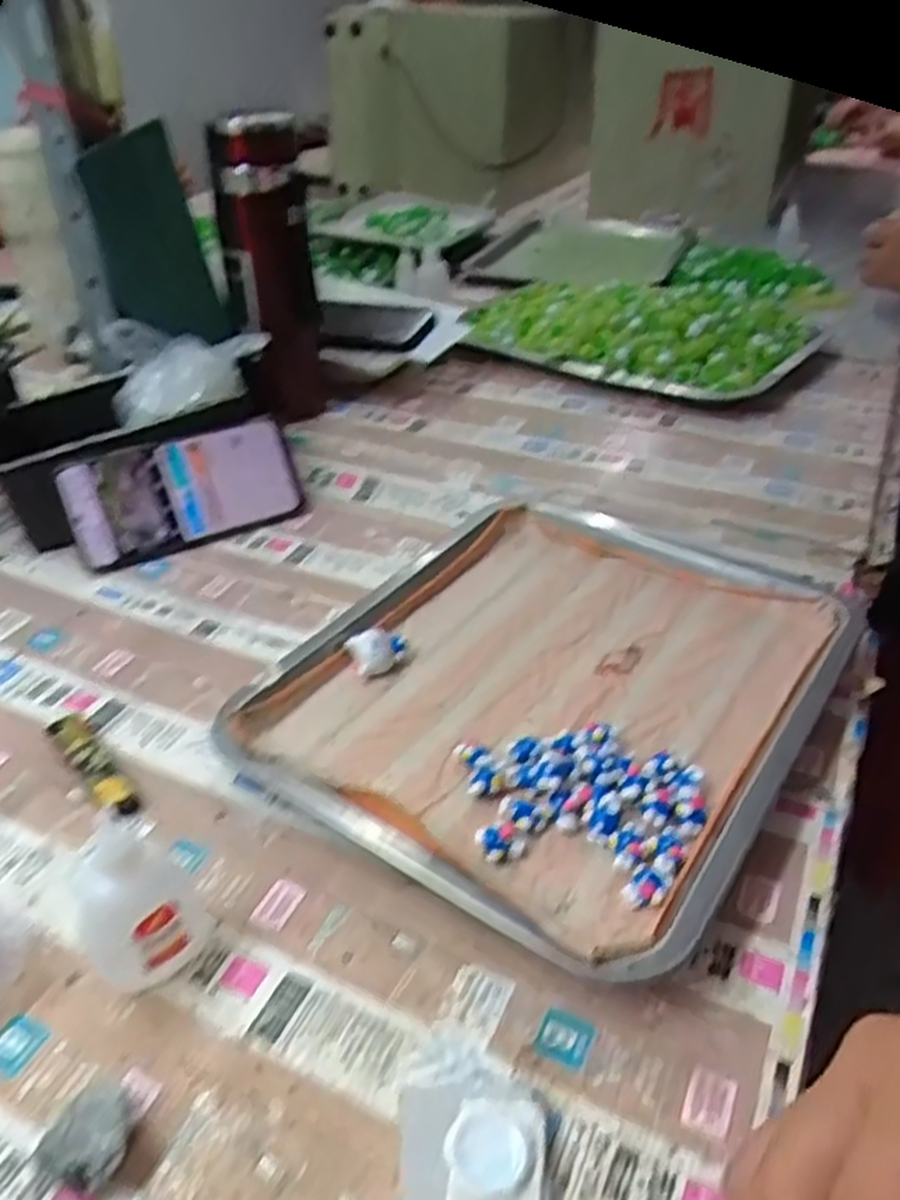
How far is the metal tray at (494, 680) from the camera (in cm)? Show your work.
Edges: (228, 700), (698, 946)
True size parallel to the image plane ≈ 30.4 cm
Apparent size = √((698 - 228)² + (946 - 700)²) = 530 px
Focal length ≈ 860 px
Depth = focal length · true size / apparent size = 860 · 30.4 / 530 = 49.3 cm
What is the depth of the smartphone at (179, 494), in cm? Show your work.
Edges: (68, 523), (292, 455)
True size parallel to the image plane ≈ 17.0 cm
Apparent size = √((292 - 68)² + (523 - 455)²) = 234 px
Depth = focal length · true size / apparent size = 860 · 17.0 / 234 = 62.5 cm
